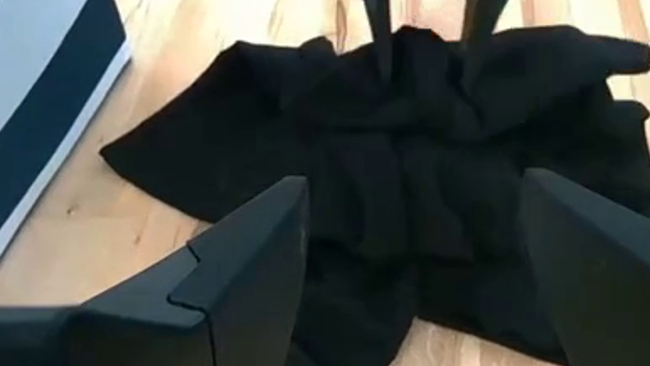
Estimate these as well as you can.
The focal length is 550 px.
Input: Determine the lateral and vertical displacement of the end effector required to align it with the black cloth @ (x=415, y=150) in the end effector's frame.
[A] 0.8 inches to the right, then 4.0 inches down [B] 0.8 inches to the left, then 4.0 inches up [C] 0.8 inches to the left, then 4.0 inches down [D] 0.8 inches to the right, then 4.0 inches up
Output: A
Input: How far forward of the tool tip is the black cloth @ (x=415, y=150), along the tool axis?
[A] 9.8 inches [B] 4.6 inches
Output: A
